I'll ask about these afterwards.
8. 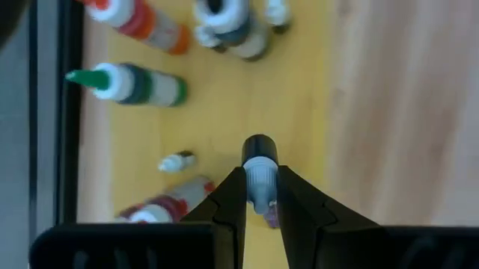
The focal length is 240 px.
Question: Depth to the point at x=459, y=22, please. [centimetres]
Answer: The camera is 18.8 cm from the point at x=459, y=22.

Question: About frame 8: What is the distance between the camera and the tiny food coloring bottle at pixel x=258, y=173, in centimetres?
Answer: That's 10.1 cm.

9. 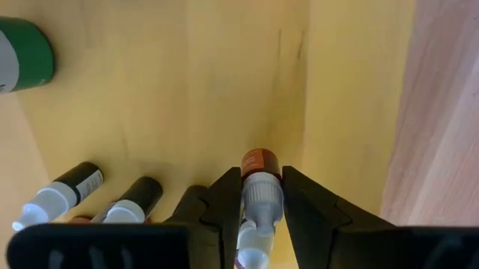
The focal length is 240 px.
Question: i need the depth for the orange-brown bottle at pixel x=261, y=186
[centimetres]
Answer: Depth: 9.1 cm.

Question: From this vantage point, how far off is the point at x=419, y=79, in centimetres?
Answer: Roughly 11.0 cm.

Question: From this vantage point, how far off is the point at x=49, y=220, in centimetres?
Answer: Roughly 11.3 cm.

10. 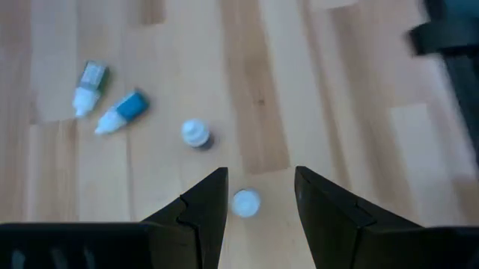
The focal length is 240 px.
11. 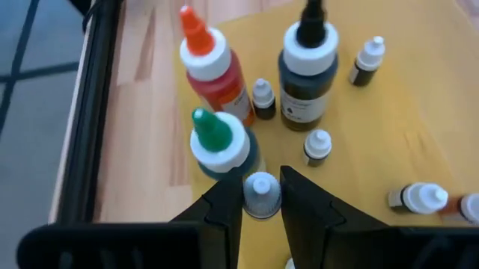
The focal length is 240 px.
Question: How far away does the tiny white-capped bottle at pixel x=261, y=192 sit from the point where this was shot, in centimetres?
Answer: That's 9.1 cm.

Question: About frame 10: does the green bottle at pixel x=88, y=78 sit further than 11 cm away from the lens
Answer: yes

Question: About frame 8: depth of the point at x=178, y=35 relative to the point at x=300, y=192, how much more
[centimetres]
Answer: My estimate is 15.7 cm.

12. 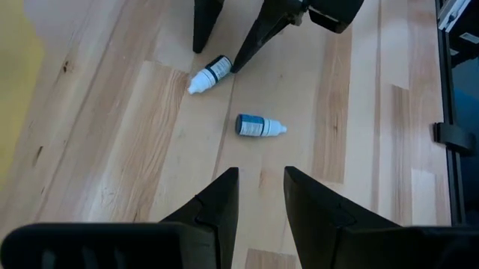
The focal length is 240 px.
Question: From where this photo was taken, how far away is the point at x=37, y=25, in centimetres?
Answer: Around 21.0 cm.

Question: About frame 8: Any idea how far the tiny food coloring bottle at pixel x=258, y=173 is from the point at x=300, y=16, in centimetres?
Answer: Looks like 18.1 cm.

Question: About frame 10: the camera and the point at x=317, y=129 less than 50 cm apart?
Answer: yes

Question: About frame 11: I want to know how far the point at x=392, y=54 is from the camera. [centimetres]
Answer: I'd estimate 21.6 cm.

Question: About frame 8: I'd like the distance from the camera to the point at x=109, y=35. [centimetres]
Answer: Approximately 28.5 cm.

